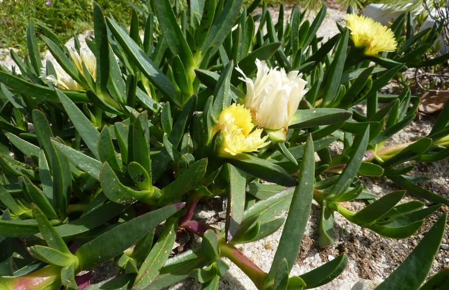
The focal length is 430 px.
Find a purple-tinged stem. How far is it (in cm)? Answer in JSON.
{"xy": [197, 227], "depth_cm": 33.4}
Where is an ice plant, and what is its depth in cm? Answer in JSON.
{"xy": [273, 95], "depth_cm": 26.9}
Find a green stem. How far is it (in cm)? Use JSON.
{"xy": [341, 210], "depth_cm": 35.1}
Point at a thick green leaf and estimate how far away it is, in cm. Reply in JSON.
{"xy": [297, 213], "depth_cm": 26.2}
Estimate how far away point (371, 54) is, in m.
0.372
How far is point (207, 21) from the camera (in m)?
0.329
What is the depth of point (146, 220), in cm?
24.9
